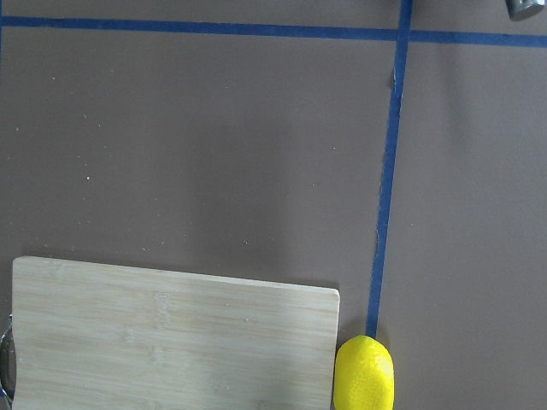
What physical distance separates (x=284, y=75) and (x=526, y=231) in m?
0.262

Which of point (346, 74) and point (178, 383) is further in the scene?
point (178, 383)

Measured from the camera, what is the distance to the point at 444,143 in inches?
14.05

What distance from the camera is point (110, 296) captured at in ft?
1.291

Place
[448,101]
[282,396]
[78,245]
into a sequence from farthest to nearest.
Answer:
[78,245] → [282,396] → [448,101]

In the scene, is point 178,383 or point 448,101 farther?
point 178,383

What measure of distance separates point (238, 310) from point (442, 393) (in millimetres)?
211

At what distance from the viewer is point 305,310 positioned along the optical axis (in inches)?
14.69

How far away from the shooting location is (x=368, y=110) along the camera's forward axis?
36.2 centimetres

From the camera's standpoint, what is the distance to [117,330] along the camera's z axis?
395 millimetres

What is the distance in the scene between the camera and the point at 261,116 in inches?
14.77

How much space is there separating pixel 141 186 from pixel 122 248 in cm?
6.8

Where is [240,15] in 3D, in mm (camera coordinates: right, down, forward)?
(-32, -176, 369)

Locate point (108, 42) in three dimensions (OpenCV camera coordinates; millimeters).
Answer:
(-163, -159, 387)

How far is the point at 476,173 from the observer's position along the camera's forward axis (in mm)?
356

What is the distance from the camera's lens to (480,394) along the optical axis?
0.374 m

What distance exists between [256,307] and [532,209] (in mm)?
266

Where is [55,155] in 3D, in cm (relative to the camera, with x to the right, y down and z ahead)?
(-22.5, -4.9, 40.5)

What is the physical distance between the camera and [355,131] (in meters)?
0.366

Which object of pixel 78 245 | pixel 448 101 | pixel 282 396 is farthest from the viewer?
pixel 78 245

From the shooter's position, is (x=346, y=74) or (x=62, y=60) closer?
(x=346, y=74)

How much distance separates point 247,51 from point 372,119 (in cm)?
13.3

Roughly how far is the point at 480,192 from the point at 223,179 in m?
0.238
